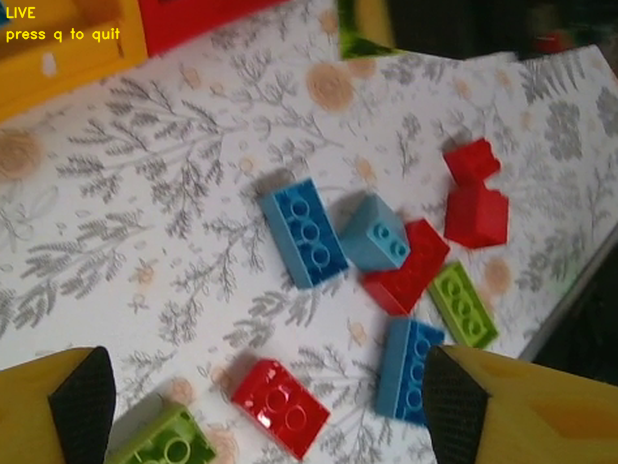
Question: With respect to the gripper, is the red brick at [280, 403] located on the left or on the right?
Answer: Going by the photo, right.

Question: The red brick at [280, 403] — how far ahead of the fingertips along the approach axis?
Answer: Estimated 13 centimeters.

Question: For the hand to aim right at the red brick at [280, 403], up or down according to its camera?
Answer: I'd say down.

